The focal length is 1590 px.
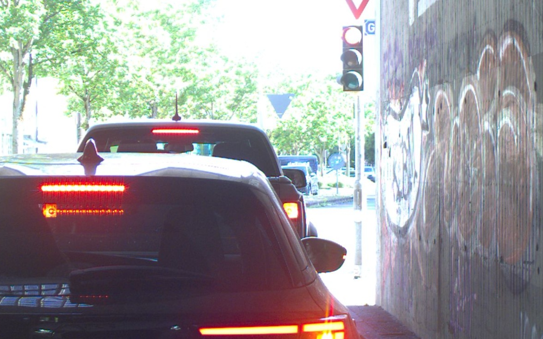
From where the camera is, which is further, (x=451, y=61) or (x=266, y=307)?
(x=451, y=61)

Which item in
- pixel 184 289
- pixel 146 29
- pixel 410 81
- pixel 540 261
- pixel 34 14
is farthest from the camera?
pixel 146 29

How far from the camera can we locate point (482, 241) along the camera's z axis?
10.8m

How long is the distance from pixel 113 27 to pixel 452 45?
1755 inches

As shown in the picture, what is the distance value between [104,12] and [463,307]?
4527cm

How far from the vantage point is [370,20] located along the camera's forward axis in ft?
64.6

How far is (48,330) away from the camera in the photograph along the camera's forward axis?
4047mm

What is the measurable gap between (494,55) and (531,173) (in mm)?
1313

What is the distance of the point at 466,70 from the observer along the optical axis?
11.5 meters

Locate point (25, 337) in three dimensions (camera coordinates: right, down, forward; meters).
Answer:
(-0.67, 0.45, 4.29)

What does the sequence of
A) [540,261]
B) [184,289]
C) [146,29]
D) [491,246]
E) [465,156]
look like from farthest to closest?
[146,29] > [465,156] > [491,246] > [540,261] > [184,289]

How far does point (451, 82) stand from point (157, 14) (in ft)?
186

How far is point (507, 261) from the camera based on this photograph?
992 centimetres

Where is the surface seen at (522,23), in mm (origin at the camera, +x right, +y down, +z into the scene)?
(1478, -852, 9415)

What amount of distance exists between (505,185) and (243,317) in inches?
229

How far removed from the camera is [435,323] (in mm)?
12786

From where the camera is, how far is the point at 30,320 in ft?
14.4

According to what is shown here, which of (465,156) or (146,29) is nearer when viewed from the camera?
(465,156)

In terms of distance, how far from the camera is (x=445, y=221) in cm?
1232

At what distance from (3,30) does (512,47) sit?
46.2 meters

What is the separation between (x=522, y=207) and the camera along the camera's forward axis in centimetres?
943

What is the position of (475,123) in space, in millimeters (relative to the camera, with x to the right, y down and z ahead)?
(1408, -320, 11031)

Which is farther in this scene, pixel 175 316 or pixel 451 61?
pixel 451 61
